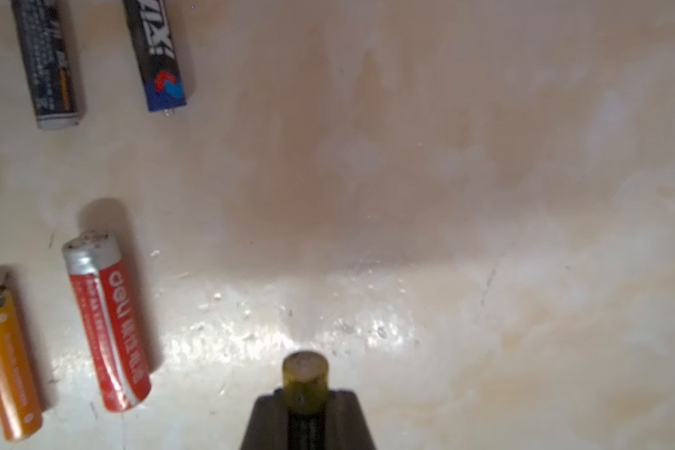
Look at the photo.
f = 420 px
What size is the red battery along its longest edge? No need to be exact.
50 millimeters
